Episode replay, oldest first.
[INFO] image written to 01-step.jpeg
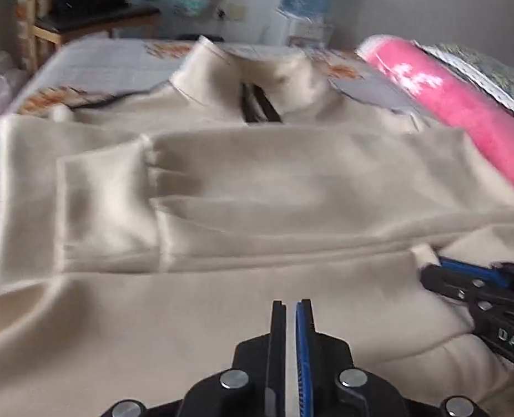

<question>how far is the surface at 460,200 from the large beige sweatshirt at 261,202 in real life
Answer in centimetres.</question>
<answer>18.6</answer>
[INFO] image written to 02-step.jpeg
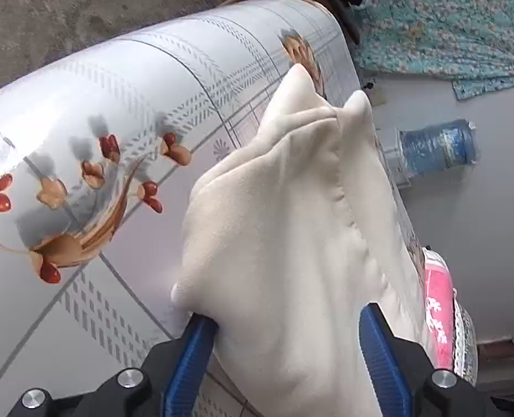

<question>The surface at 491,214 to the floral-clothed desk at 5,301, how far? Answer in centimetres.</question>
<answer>232.2</answer>
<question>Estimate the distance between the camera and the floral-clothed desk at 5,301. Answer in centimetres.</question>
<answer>7.2</answer>
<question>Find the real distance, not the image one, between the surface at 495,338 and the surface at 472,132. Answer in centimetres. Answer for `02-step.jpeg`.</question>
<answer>214.1</answer>
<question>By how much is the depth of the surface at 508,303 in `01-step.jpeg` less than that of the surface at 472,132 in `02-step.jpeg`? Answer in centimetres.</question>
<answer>130.1</answer>
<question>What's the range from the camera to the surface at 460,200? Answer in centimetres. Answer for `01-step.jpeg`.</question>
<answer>27.2</answer>
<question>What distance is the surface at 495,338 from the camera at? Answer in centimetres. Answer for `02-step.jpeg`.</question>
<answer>240.1</answer>
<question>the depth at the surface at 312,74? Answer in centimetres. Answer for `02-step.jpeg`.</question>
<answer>31.9</answer>
